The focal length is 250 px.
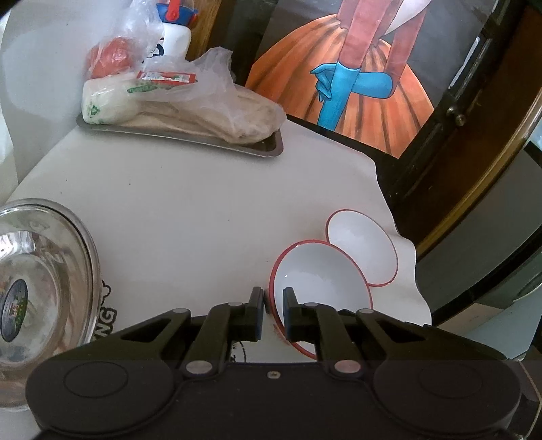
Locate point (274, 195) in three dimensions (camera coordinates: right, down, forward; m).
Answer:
(0.001, -0.045, 0.296)

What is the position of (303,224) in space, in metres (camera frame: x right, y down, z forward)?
(0.033, -0.011, 0.282)

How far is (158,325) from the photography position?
0.082 metres

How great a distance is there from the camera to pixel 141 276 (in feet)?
0.583

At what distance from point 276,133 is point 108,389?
1.251 ft

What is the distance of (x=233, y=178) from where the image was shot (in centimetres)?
28.9

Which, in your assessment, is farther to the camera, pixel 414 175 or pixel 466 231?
pixel 414 175

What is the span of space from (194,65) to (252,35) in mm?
366

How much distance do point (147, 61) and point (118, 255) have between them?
0.276 metres

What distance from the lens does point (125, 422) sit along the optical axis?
0.034m

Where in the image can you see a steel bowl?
[41, 288]

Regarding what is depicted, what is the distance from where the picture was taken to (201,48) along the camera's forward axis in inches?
14.39

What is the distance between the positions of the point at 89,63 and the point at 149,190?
0.746 ft

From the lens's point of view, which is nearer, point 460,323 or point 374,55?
point 374,55

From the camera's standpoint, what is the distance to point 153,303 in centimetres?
16.8

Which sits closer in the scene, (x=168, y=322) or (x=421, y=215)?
(x=168, y=322)

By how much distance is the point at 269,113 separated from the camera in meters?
0.334

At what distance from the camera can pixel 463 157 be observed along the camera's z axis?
0.675m
